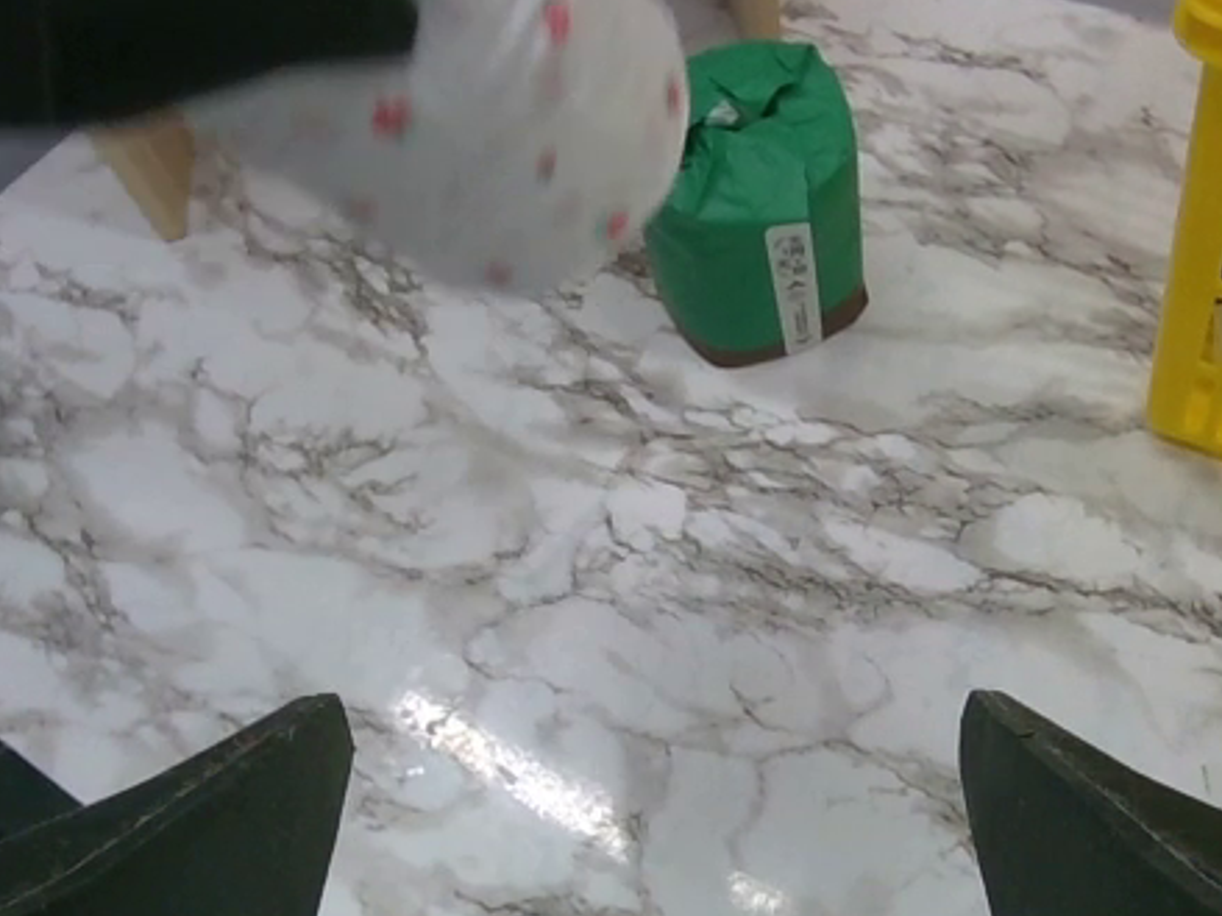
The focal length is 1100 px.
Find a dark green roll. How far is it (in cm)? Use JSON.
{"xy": [755, 212], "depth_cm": 47.1}
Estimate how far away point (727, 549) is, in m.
0.519
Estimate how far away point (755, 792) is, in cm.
45.9
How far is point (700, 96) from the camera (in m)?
0.499
